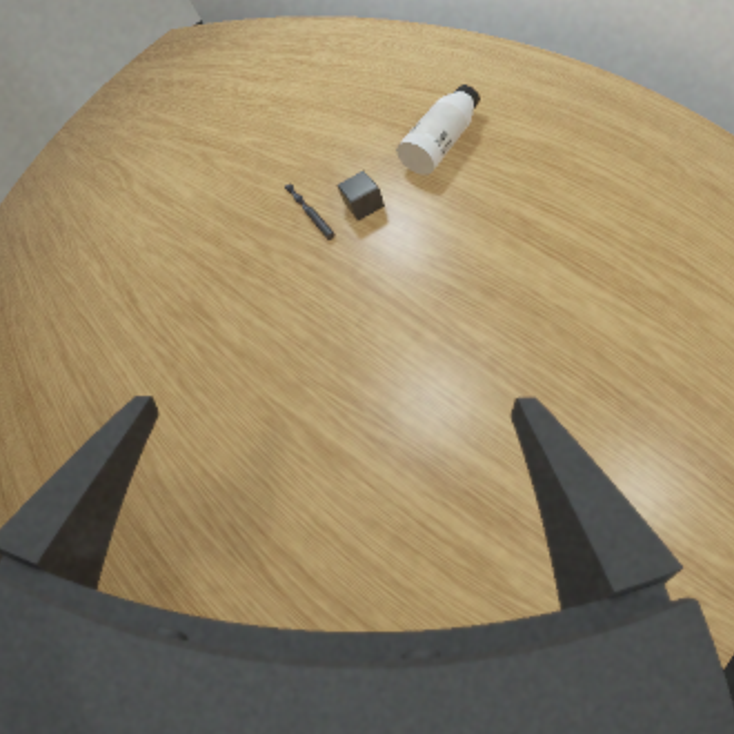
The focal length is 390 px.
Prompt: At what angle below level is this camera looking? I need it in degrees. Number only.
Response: 68

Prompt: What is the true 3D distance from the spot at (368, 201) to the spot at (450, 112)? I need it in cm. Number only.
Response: 13

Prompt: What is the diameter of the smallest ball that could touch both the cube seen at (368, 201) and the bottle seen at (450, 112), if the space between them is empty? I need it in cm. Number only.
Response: 4

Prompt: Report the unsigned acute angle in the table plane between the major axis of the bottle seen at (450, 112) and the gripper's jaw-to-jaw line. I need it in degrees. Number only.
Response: 55

